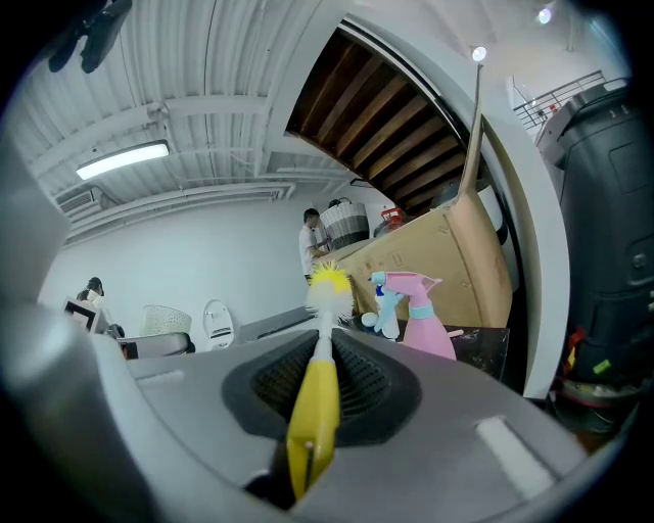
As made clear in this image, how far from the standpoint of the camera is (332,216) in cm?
132.4

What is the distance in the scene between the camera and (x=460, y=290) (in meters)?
0.263

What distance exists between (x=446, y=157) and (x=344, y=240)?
5.174 feet

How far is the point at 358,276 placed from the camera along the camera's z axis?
0.548 metres

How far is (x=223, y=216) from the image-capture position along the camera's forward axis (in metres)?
2.161

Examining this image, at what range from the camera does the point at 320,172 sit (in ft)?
7.916

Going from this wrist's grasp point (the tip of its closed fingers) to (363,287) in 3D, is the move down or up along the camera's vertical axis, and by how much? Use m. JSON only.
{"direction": "down", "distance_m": 0.067}

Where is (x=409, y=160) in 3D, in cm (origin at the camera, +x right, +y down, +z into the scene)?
(101.1, -116.0, 161.0)

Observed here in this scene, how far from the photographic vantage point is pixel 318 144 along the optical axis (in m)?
1.664

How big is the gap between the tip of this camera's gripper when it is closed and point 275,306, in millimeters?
2425

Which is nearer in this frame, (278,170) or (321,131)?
(321,131)

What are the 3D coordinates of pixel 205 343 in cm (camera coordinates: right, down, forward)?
(-168.5, 123.9, 163.2)

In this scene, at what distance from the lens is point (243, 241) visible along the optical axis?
2.251m

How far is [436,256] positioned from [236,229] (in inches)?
102.33

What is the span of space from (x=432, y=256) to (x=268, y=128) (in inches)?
75.47

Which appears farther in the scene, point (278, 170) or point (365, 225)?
point (278, 170)

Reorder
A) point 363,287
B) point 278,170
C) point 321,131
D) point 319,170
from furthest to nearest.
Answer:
1. point 319,170
2. point 278,170
3. point 321,131
4. point 363,287

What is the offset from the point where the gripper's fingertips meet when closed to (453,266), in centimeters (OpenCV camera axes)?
(26.0, -2.9, 15.4)

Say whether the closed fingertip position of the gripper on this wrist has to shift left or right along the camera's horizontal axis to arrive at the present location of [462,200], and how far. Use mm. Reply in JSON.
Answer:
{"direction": "right", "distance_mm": 262}

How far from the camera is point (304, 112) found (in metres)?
1.368

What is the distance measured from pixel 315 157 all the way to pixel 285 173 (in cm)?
53.8

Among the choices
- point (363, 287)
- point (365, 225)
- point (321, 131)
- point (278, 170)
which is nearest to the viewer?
point (363, 287)

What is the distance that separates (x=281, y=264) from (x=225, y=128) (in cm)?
204.1

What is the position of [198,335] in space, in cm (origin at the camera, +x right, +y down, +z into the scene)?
(-177.8, 112.2, 161.7)

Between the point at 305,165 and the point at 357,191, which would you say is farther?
the point at 357,191

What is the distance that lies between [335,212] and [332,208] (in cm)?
5.2

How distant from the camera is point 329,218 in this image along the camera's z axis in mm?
1345
